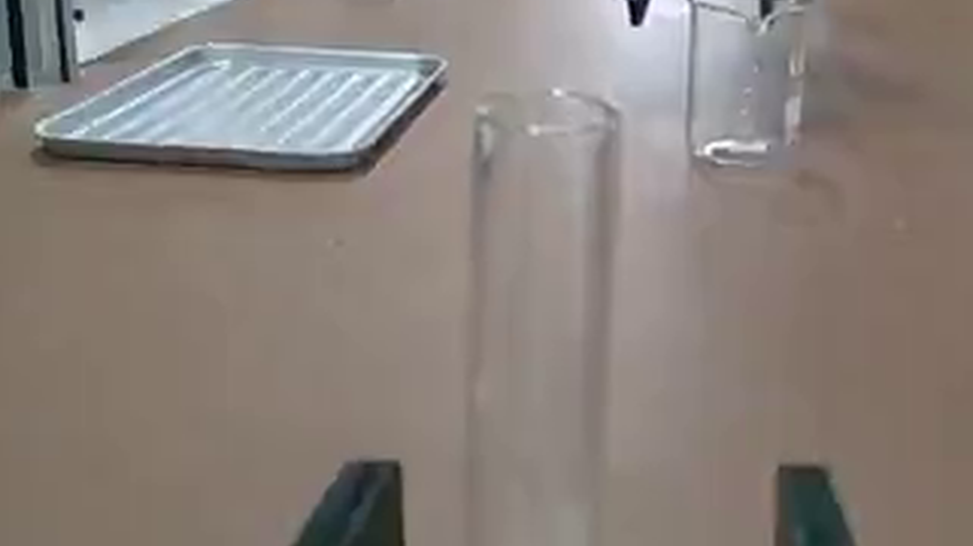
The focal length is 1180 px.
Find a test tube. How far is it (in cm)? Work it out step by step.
Pixel: (544, 147)
Edges: (467, 425), (601, 430)
Span in pixels = √((601 - 467)² + (430 - 425)²) = 134 px
Physical span ≈ 1.8 cm
Depth = focal length · physical span / span in pixels = 1180 · 1.8 / 134 = 15.9 cm
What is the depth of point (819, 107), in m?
0.84
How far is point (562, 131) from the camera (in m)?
0.15
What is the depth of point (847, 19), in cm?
116.8
